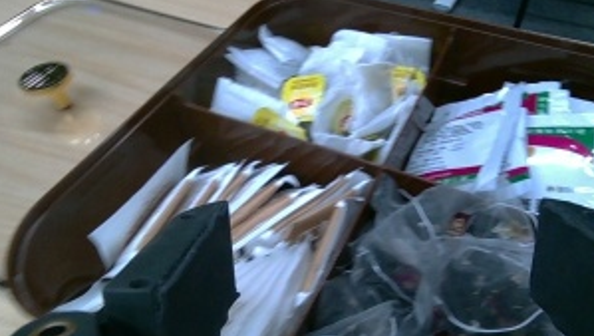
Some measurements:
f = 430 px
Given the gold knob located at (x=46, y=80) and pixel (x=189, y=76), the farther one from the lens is the gold knob located at (x=46, y=80).
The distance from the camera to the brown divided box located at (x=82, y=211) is 211 millimetres.
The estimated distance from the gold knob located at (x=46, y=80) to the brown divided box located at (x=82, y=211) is 152 millimetres.
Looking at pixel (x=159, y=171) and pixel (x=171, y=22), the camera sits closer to pixel (x=159, y=171).
